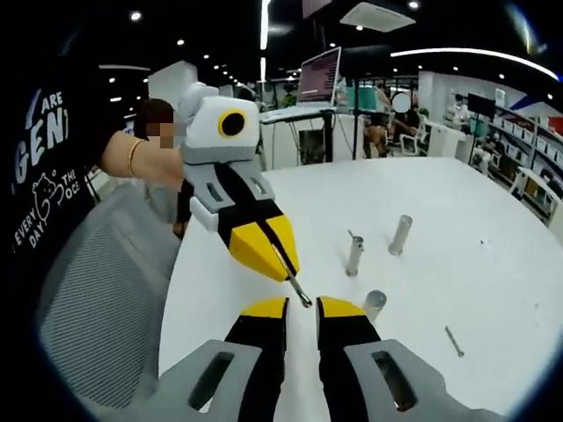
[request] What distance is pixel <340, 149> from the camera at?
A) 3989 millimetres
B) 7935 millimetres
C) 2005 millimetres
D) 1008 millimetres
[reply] C
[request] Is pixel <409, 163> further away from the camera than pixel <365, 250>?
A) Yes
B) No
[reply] A
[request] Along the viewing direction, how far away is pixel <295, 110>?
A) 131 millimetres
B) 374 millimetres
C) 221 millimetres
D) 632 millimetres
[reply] D
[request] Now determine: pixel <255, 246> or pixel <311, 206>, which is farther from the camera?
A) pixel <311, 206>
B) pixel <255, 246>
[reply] A
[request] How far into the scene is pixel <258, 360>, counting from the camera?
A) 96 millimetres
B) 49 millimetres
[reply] B
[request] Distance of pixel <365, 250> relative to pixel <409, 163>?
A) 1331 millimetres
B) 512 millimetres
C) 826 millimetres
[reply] B
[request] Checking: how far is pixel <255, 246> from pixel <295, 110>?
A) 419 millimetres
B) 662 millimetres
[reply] B
